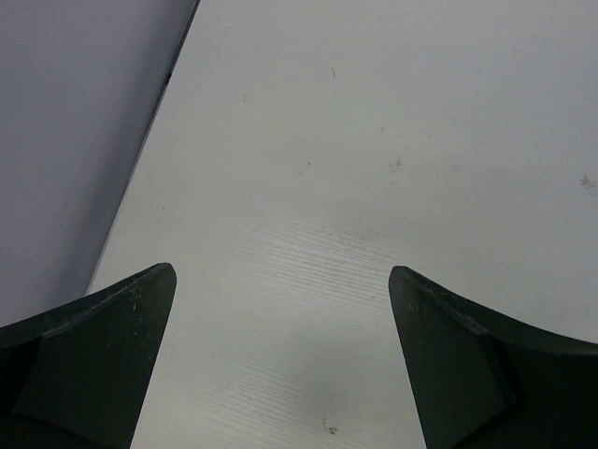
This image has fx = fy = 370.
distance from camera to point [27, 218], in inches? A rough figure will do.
approximately 14 in
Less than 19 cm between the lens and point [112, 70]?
nope
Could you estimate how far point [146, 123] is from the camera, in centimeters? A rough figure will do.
approximately 46 cm
